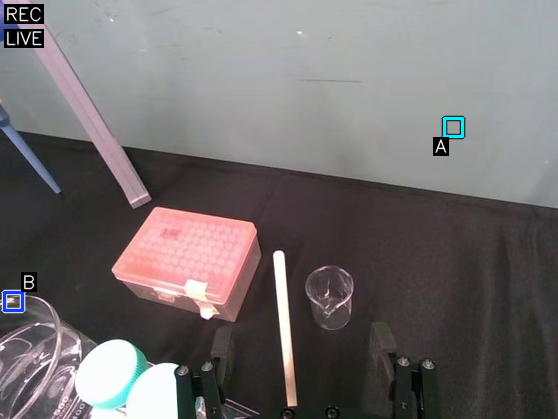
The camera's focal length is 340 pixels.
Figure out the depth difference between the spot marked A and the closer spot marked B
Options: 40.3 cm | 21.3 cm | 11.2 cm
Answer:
40.3 cm
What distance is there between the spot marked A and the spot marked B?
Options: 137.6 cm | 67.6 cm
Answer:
67.6 cm
